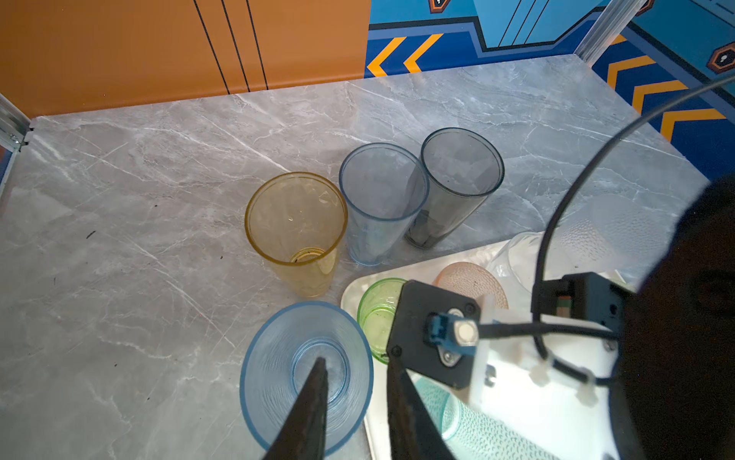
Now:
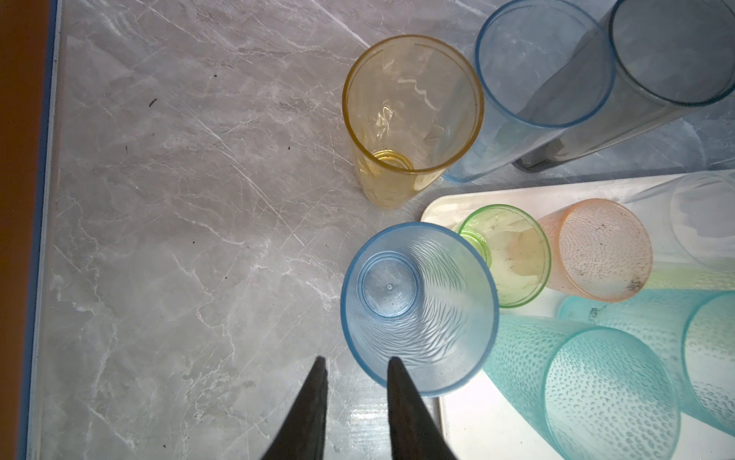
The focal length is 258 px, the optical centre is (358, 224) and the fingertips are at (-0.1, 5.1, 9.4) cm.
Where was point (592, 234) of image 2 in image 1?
[472, 289]
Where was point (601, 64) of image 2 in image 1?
[422, 177]
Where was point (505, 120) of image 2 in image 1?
[367, 219]
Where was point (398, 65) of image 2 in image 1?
[289, 191]
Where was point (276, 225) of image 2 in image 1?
[206, 331]
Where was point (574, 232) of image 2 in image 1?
[461, 290]
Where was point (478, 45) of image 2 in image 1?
[341, 175]
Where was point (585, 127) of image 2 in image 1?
[435, 214]
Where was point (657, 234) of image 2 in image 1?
[508, 281]
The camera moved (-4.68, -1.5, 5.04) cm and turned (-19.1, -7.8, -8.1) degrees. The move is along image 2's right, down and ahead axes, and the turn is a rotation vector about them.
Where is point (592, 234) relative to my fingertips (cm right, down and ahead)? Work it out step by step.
Match in image 1: (472, 289)
Lens distortion: small
With the camera's turn undone = (472, 289) rotated by (19.1, 7.8, 8.1) degrees = (507, 222)
Parallax in x = 507 - 592 = -85 px
Pixels from centre = 507 - 358 = 149 px
Depth = (focal length * move right - pixels from centre * move ahead) / parallax = (258 * (-4.68) - 149 * 5.04) / (-85) = (-1207.44 - 750.96) / (-85) = -1958.4 / (-85) = 23.0 cm
Right of the camera = (x - centre x) * depth / focal length = (592 - 358) * 23.0 / 258 = 20.9 cm
Down from the camera = (y - centre y) * depth / focal length = (234 - 224) * 23.0 / 258 = 0.9 cm
Offset = (right, down, depth) - fingertips = (20.9, 0.9, 23.0) - (-0.1, 5.1, 9.4) = (21.0, -4.2, 13.6) cm
If I closed now, would that point be between the fingertips? no
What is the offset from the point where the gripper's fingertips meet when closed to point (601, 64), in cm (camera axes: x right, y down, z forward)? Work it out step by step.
Match in image 1: (422, 177)
Lens distortion: small
With the camera's turn undone = (422, 177) rotated by (19.1, 7.8, 8.1) degrees = (486, 88)
Parallax in x = 486 - 601 = -115 px
Pixels from centre = 486 - 358 = 128 px
Depth = (focal length * move right - pixels from centre * move ahead) / parallax = (258 * (-4.68) - 128 * 5.04) / (-115) = (-1207.44 - 645.12) / (-115) = -1852.56 / (-115) = 16.1 cm
Right of the camera ≈ 15.2 cm
Down from the camera ≈ -9.3 cm
Offset = (right, down, depth) - fingertips = (15.2, -9.3, 16.1) - (-0.1, 5.1, 9.4) = (15.3, -14.4, 6.7) cm
If I closed now, would that point be between the fingertips? no
